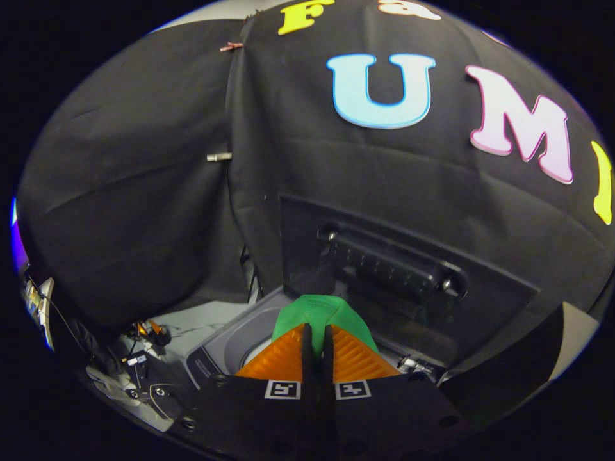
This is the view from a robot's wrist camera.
The distance between the lens and the spot at pixel (301, 344) is 0.107 metres.
From the viewpoint of this photo, the spot at pixel (321, 166) is 0.643 metres away.
As the crow flies, the spot at pixel (258, 238) to the spot at pixel (391, 215) is 0.630 metres.
The depth of the spot at pixel (391, 215) is 0.572 metres.
The spot at pixel (221, 262) is more remote from the camera than the spot at pixel (326, 143) by 0.431 metres.
Measured from the camera, the closer of the spot at pixel (273, 98) and the spot at pixel (258, 238) is the spot at pixel (273, 98).
The distance separating the spot at pixel (301, 344) and the spot at pixel (326, 143) is roughly 0.625 metres.
